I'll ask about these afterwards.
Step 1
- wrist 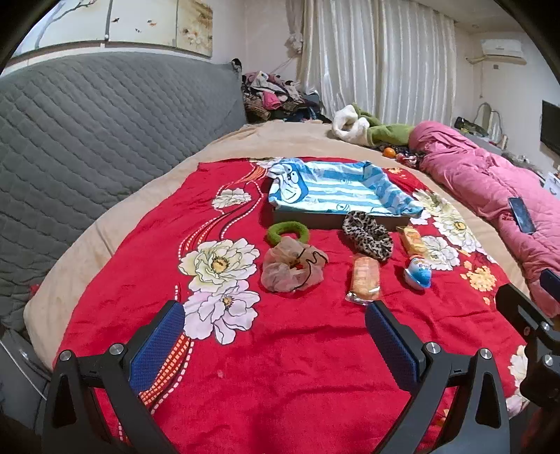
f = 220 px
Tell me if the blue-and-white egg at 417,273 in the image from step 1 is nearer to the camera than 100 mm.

no

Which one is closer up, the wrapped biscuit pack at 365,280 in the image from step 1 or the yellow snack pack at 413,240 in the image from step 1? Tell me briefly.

That would be the wrapped biscuit pack.

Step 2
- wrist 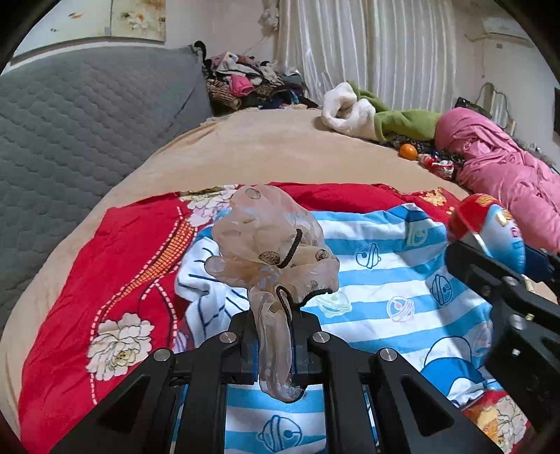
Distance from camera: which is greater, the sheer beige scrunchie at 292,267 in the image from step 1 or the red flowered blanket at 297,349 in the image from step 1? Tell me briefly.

The sheer beige scrunchie is further.

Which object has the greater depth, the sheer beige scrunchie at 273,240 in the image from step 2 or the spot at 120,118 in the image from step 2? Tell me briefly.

The more distant is the spot at 120,118 in the image from step 2.

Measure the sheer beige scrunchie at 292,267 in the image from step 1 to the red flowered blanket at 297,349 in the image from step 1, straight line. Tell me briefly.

It's about 118 mm.

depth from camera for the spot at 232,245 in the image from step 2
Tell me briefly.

It's 92 mm away.

